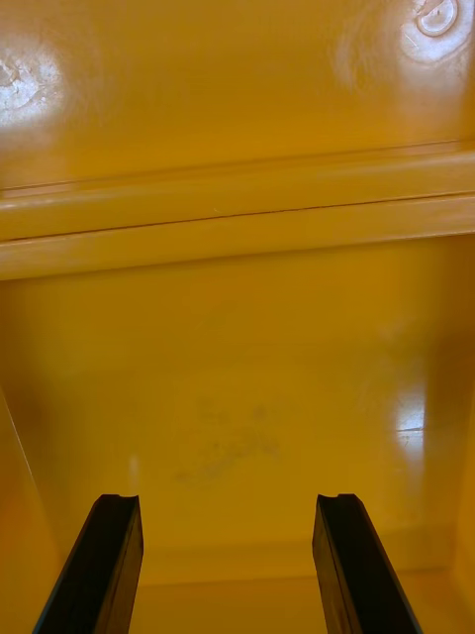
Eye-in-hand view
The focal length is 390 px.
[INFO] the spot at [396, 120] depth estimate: 196 mm
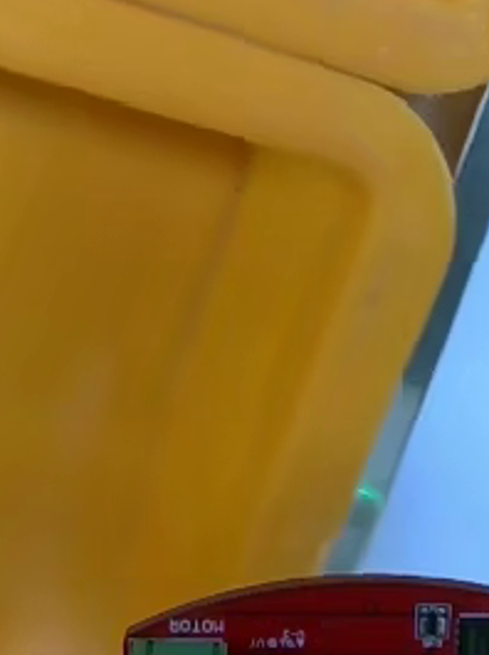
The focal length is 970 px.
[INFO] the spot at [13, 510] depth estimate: 240 mm
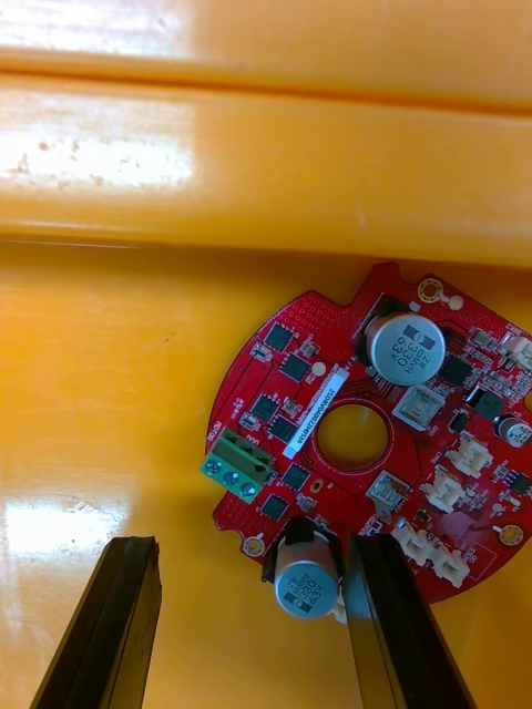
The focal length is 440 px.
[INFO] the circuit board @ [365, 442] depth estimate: 117 mm
